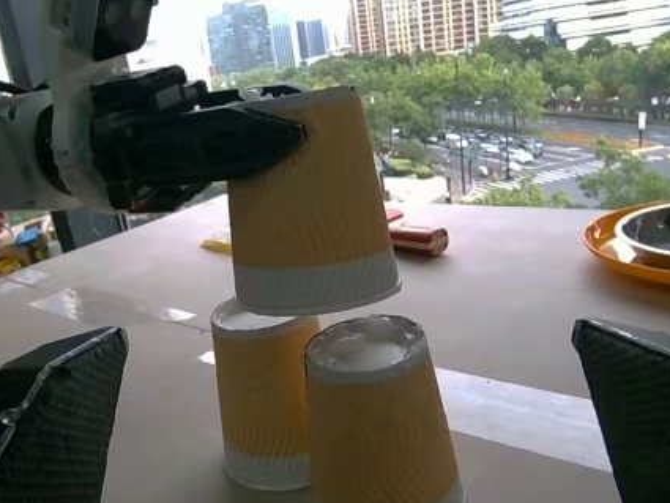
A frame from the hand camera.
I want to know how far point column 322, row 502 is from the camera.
about 27.3 cm
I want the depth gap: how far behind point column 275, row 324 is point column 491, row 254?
about 28.9 cm
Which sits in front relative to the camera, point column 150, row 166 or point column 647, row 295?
point column 150, row 166
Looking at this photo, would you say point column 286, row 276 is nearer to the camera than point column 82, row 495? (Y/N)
N
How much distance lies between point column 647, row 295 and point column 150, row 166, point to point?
about 36.8 cm
